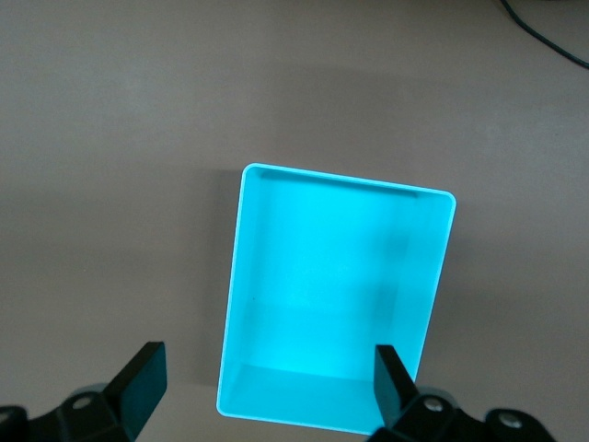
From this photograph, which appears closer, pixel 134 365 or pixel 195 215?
pixel 134 365

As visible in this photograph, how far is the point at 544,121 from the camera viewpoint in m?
0.467

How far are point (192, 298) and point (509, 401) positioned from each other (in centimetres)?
49.6

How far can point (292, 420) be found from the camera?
1.419 ft

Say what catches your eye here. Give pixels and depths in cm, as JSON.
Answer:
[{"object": "bin", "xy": [331, 277], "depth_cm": 50.2}]

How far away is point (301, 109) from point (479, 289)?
13.99 inches

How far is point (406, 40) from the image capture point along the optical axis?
0.453 m

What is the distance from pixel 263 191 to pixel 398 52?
0.251 metres

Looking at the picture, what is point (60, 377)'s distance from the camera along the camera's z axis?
21.25 inches

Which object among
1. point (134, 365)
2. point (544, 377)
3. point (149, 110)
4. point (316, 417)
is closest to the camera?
point (134, 365)

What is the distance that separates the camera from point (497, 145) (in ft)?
1.551

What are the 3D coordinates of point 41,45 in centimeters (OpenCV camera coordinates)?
(-33.4, -23.1, 46.2)

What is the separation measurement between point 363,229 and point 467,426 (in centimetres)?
39.5

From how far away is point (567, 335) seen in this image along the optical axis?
51.2cm

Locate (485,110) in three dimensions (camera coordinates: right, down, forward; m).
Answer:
(0.249, -0.148, 0.466)

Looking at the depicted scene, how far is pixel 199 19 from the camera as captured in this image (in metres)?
0.453

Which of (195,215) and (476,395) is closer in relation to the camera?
(195,215)

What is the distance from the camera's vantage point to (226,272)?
1.664ft
